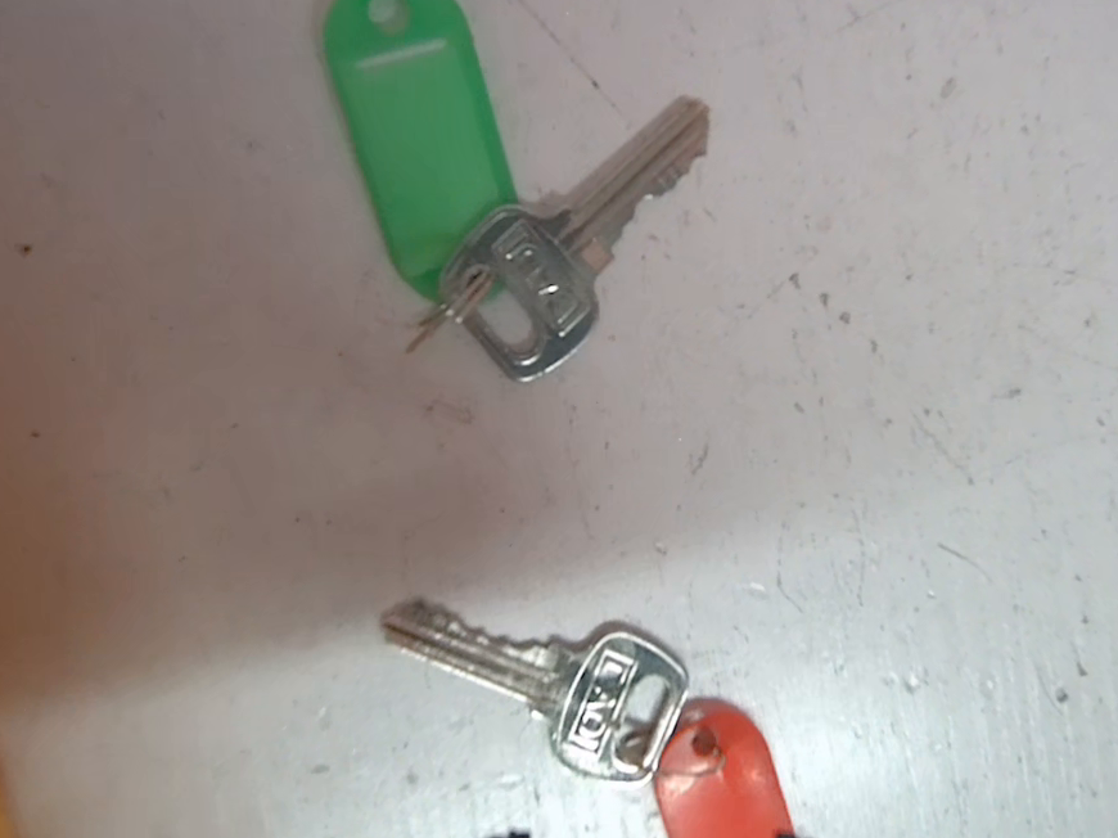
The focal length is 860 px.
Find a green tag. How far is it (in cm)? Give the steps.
Position in the image: (397, 28)
Edge pixels: (354, 147), (491, 108)
Apparent size = √((491 - 354)² + (147 - 108)²) = 142 px
True size ≈ 2.2 cm
Depth = focal length · true size / apparent size = 860 · 2.2 / 142 = 13.3 cm
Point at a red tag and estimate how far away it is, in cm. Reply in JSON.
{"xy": [722, 806], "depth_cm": 15.5}
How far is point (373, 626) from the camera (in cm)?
14.1
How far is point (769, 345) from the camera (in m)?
0.151
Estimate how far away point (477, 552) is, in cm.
14.4
